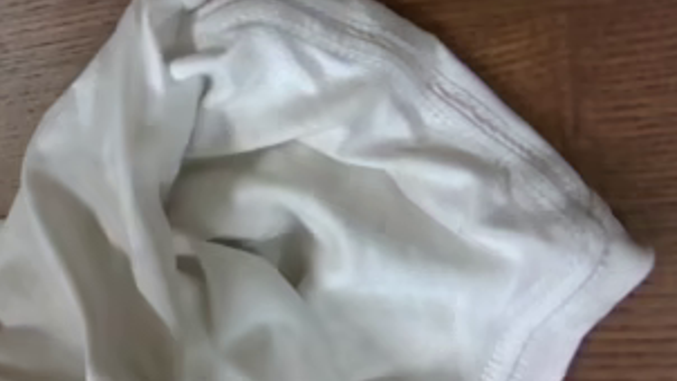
> What's the distance from my viewpoint to pixel column 433, row 189?
[1] 0.30 m [2] 0.11 m [3] 0.48 m [4] 0.18 m
4
> What's the distance from my viewpoint to pixel column 523, row 310?
[1] 0.10 m [2] 0.19 m
2
> What's the distance from my viewpoint to pixel column 453, row 162?
[1] 0.18 m [2] 0.28 m
1
> What's the distance from my viewpoint to pixel column 258, row 274?
[1] 0.87 m [2] 0.18 m [3] 0.40 m
2
> What's the distance from my viewpoint to pixel column 366, row 142?
[1] 0.09 m [2] 0.04 m [3] 0.18 m [4] 0.38 m
3
